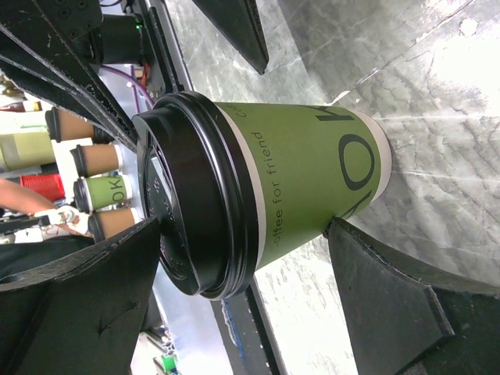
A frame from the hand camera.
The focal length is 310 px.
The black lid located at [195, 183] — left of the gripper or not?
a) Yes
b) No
a
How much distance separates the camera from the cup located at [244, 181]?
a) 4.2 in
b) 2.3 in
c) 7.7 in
a
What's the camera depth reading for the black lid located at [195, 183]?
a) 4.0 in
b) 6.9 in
a
